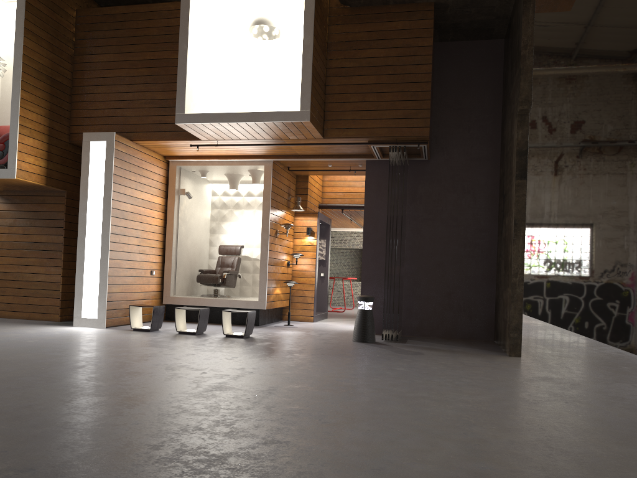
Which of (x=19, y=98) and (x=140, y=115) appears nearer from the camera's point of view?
(x=19, y=98)

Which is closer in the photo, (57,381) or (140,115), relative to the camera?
(57,381)

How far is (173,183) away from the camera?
1033 cm

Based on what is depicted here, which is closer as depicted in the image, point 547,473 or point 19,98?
point 547,473

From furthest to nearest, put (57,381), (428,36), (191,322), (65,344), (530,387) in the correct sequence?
(191,322) > (428,36) > (65,344) > (530,387) > (57,381)

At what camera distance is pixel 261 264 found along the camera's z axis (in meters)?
9.92

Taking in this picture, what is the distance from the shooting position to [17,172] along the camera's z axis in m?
8.27

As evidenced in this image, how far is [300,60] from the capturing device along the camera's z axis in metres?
9.38

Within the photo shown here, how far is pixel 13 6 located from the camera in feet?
32.0

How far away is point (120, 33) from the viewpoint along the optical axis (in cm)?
924

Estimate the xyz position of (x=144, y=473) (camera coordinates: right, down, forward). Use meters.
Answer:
(-0.79, 0.94, 2.49)

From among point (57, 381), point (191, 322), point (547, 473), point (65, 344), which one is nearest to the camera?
point (547, 473)

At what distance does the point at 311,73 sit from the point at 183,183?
4.12 m

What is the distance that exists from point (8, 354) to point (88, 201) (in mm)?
3622

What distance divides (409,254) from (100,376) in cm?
602

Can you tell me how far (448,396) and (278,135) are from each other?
520 centimetres

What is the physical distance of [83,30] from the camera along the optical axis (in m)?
9.40

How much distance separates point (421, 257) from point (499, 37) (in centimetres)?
390

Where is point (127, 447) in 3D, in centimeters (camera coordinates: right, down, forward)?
(-99, 94, 285)

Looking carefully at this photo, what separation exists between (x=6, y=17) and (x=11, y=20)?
0.13 metres

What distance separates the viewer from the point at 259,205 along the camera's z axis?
1171cm

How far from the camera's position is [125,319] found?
30.0ft

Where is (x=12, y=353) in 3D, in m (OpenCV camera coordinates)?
(-3.19, 0.91, 5.75)
